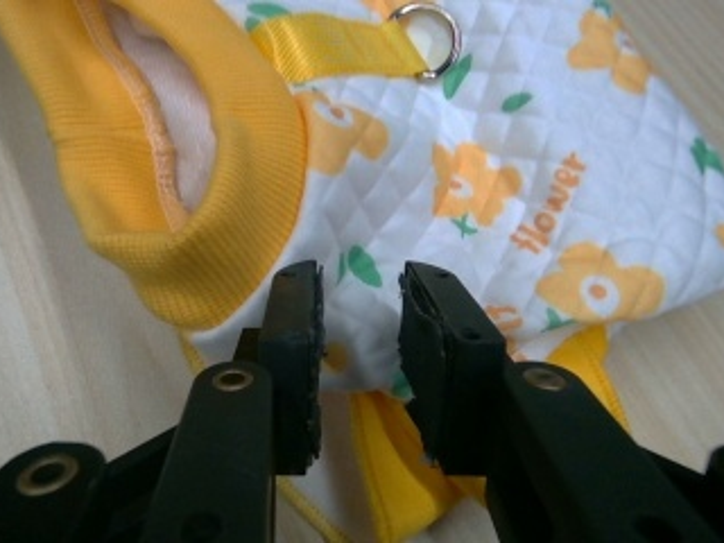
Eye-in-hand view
Camera distance of the collar at (x=213, y=238) (cm)? 8.2 centimeters
depth of the point at (x=292, y=503)
Measure in cm. 11.7 centimeters
How far does the camera sit from the point at (x=510, y=381) (cm)? 7.1 centimeters
